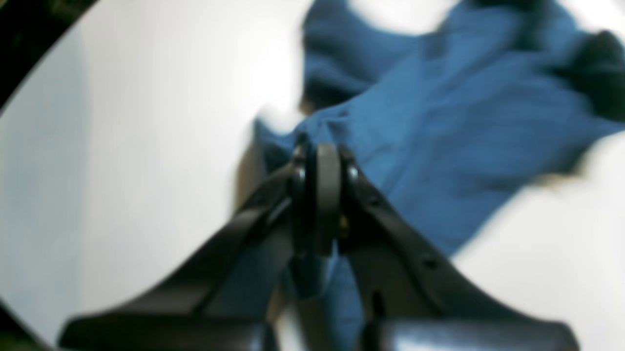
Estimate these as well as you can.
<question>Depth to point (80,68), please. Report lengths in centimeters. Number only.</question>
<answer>22.4</answer>
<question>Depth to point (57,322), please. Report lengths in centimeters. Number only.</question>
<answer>17.3</answer>
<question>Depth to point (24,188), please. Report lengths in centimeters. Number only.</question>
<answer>19.3</answer>
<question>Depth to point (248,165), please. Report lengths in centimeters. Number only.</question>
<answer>21.5</answer>
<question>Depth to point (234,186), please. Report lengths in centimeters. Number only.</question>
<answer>21.0</answer>
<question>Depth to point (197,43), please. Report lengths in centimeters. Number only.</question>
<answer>24.3</answer>
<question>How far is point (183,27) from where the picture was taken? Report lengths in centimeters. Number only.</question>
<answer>24.7</answer>
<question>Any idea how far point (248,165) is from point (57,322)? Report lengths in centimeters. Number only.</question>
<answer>16.4</answer>
